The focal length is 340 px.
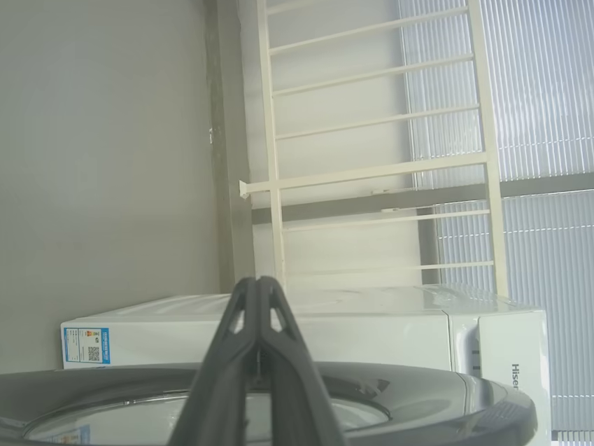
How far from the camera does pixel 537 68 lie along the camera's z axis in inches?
42.55

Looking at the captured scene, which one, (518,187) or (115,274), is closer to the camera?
(115,274)

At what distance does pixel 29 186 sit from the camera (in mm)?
536

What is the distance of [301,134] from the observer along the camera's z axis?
1.211 metres

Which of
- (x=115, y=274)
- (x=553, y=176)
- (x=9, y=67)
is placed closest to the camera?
(x=9, y=67)

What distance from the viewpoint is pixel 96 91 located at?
0.700 meters

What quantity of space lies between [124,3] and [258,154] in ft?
2.024

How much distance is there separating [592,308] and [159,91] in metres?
1.437

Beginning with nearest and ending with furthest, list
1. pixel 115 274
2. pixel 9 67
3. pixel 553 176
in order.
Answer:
pixel 9 67 → pixel 115 274 → pixel 553 176

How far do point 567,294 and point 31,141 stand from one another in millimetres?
1443

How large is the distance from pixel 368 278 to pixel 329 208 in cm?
28.0

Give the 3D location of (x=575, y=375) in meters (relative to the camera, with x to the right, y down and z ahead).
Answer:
(0.850, 0.467, 1.078)

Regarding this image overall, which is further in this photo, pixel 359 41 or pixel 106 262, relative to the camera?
pixel 359 41

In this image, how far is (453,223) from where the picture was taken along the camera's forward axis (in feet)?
3.773

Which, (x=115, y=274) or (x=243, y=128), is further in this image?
(x=243, y=128)

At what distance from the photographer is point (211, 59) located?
1219mm

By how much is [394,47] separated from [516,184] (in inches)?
22.96

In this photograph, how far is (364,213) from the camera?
1.205m

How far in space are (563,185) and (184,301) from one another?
3.821ft

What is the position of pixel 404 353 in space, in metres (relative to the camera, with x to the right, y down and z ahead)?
(0.134, 0.164, 0.440)

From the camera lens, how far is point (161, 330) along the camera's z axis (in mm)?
525

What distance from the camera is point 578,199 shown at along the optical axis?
42.73 inches

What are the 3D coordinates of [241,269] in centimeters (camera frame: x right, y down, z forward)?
(-19.8, 17.0, 121.3)
